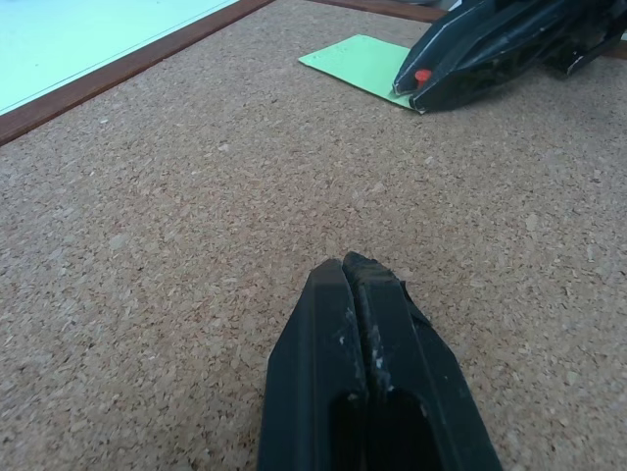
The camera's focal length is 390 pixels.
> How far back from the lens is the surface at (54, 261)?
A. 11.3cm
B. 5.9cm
A
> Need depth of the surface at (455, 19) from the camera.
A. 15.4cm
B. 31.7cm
A
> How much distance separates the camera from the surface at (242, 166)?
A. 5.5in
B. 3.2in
A
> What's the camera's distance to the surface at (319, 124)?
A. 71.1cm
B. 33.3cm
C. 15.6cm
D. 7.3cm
C
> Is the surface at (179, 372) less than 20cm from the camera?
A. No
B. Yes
B
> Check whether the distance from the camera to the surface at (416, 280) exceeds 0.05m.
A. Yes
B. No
A
